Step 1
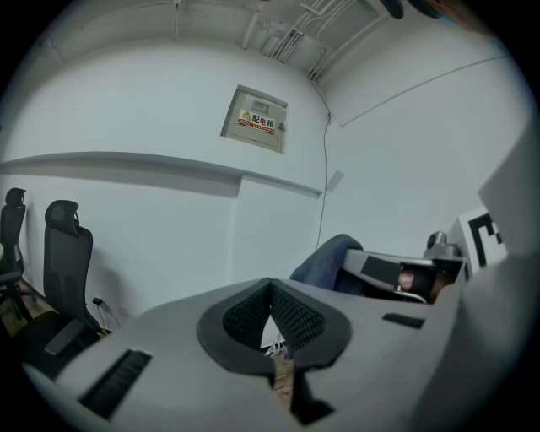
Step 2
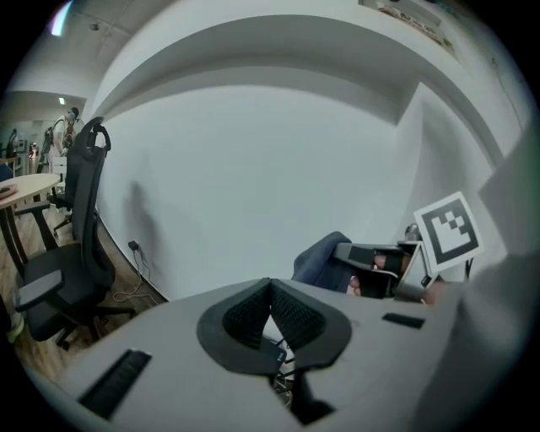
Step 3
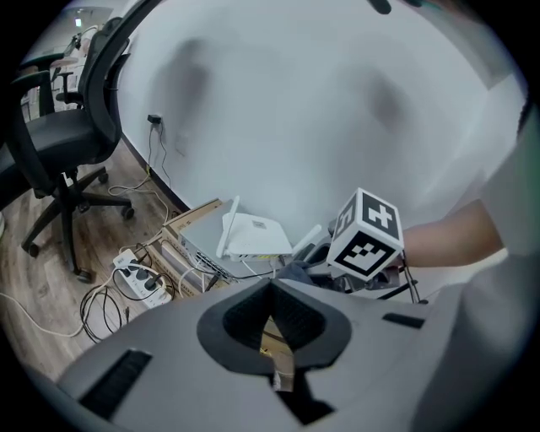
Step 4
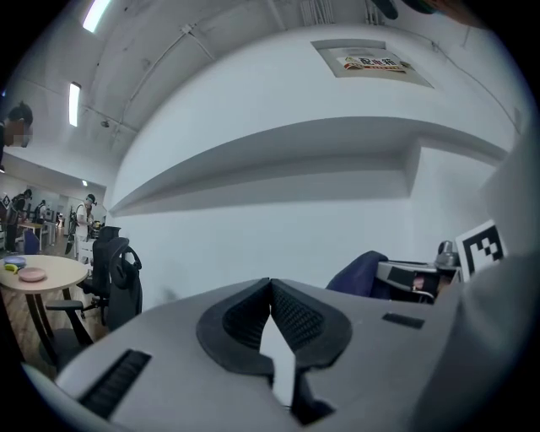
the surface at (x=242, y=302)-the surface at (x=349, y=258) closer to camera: The surface at (x=242, y=302).
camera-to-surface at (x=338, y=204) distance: 35.6 cm.
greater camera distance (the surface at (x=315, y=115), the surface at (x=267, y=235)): The surface at (x=267, y=235).
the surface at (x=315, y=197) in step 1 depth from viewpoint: 108.7 cm.
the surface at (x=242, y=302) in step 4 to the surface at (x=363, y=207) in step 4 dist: 39.5 cm.
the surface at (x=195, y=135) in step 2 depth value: 39.4 cm.
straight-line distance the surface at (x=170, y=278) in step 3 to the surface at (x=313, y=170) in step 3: 54.3 cm.
